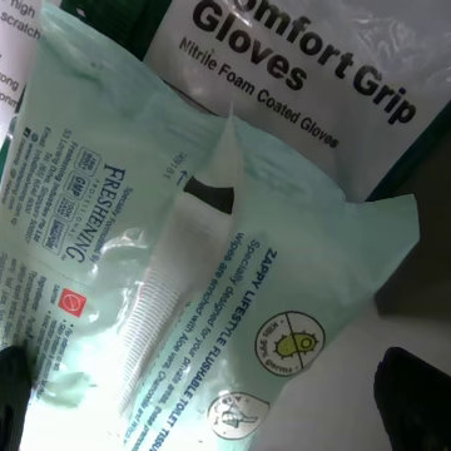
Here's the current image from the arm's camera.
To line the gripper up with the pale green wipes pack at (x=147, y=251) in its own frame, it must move 35 millimeters up.
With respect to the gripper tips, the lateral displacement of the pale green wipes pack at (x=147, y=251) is 9 millimeters to the left.
